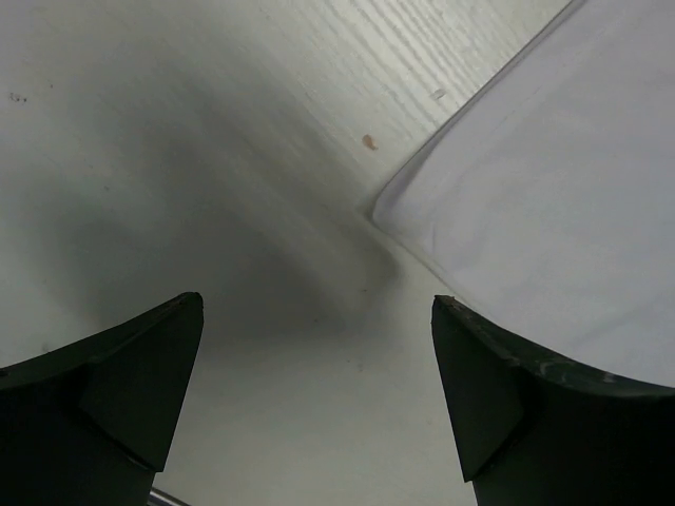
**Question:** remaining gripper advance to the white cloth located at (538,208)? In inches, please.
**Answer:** 1.5

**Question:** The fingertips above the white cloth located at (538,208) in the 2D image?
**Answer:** no

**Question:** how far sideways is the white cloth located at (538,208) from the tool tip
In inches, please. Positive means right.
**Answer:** 3.5

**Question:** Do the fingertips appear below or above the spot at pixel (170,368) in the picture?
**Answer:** above

